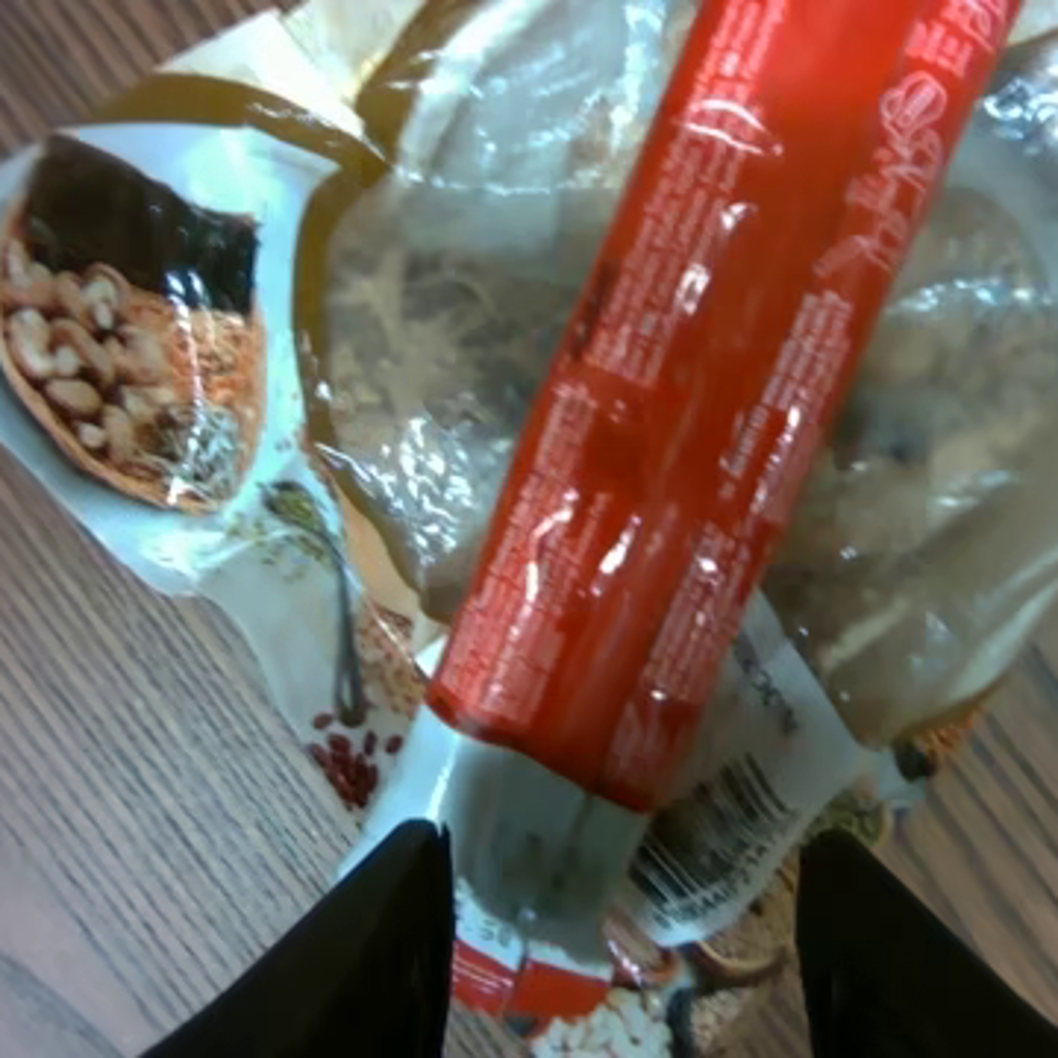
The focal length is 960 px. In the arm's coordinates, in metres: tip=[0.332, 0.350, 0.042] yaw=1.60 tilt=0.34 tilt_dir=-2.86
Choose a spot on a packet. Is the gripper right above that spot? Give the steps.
Packet: at (354, 119)
Spot straight below the gripper: (640, 840)
Error right in the picture ≈ -0.038 m
Error up in the picture ≈ 0.082 m
Picture right, in the arm's axes = (cos(yaw), sin(yaw)) = (cos(1.60), sin(1.60)) = (-0.029, 1.000)
Picture up, in the arm's axes = (-sin(yaw), cos(yaw)) = (-1.000, -0.029)
Move = error right × picture right + error up × picture up = -0.038 × (-0.029, 1.000) + 0.082 × (-1.000, -0.029) = (-0.081, -0.040) m
New position = tip + move = (0.332, 0.350) + (-0.081, -0.040) = (0.251, 0.310) m
Length of the move = √((-0.081)² + (-0.040)²) = 0.090 m
Lined up (within 0.02 m)? 0.090 ≥ 0.02, so no
